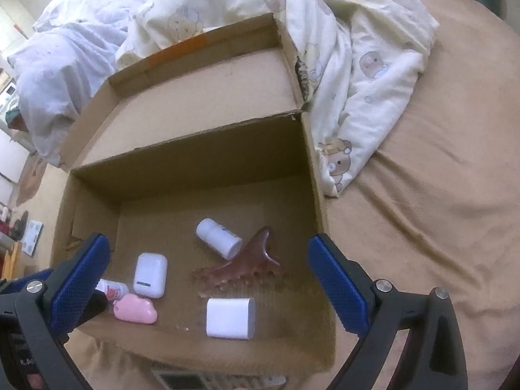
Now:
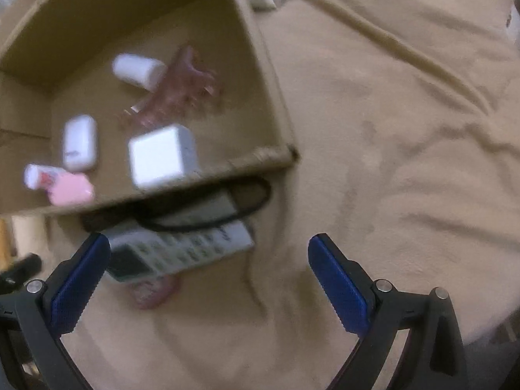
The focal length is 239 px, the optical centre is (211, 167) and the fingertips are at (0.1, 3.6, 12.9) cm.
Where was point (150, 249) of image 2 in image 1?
[212, 379]
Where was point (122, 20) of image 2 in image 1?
[206, 181]
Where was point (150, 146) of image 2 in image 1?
[222, 308]
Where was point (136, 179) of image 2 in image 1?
[205, 328]
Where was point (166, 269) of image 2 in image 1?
out of view
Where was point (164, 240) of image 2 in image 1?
[227, 377]
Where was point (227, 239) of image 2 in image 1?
[270, 380]
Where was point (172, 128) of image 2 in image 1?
[245, 301]
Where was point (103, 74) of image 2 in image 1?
[178, 219]
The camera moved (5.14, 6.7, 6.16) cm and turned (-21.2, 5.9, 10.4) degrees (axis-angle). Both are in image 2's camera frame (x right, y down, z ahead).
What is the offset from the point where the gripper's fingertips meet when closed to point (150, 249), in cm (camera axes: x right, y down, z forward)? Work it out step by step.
In image 1: (212, 379)
Lens distortion: too large to triangulate
Depth by eye ~ 14.3 cm
Right of the camera ~ -3.9 cm
Down from the camera ~ 5.2 cm
Offset = (right, down, depth) - fingertips = (-3.9, 5.2, 14.3) - (0.1, 3.6, 12.9) = (-4.0, 1.6, 1.4) cm
Between the fingers? no
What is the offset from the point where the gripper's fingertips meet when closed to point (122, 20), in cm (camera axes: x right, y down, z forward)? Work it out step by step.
In image 1: (206, 181)
Lens distortion: too large to triangulate
Depth by eye ~ 19.7 cm
Right of the camera ~ -9.0 cm
Down from the camera ~ -15.0 cm
Offset = (right, down, depth) - fingertips = (-9.0, -15.0, 19.7) - (0.1, 3.6, 12.9) = (-9.1, -18.6, 6.8) cm
Between the fingers? no
